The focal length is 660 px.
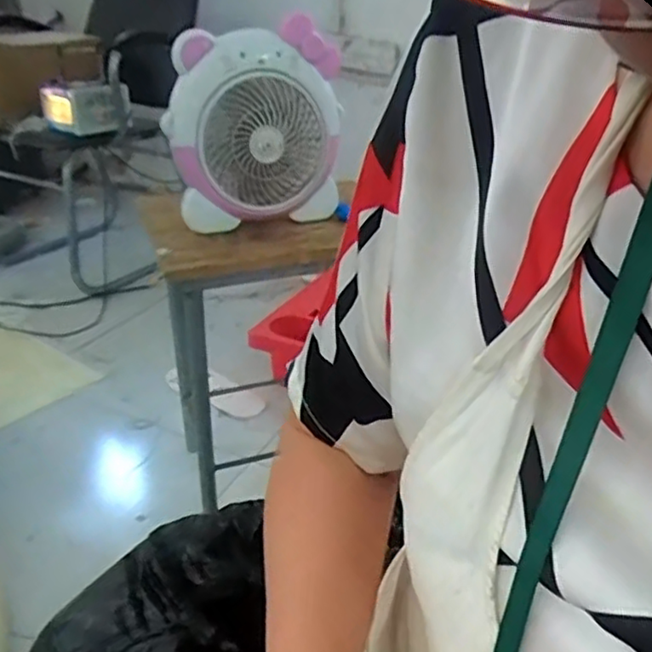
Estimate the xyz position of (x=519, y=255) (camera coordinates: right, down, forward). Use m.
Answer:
(0.068, -0.025, 0.233)

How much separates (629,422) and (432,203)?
0.360ft

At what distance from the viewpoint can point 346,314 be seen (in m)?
0.343

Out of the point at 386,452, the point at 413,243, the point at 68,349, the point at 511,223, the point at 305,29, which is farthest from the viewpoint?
the point at 68,349

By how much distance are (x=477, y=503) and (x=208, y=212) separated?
82.6cm

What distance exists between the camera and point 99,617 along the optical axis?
80.5 centimetres

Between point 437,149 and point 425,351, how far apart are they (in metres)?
0.079

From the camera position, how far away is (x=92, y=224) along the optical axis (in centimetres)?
229.0

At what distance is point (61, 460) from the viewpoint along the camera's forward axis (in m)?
1.369

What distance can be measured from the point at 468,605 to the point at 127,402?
132.9 centimetres

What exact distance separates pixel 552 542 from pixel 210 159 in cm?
84.0

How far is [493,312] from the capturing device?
9.50 inches

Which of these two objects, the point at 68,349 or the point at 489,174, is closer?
the point at 489,174

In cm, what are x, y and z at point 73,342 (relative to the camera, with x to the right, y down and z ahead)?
(-66.5, 4.4, 176.8)

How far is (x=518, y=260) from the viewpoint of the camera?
234 millimetres

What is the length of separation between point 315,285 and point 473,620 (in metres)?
1.478

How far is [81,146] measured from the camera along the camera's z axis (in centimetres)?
213.4

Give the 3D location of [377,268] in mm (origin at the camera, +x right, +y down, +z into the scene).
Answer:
(23, -26, 300)

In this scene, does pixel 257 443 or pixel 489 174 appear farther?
pixel 257 443

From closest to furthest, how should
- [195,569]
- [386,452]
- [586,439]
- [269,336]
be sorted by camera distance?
[586,439]
[386,452]
[195,569]
[269,336]

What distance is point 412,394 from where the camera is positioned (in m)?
0.267

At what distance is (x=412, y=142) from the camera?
26.0cm

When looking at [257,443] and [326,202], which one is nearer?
[326,202]
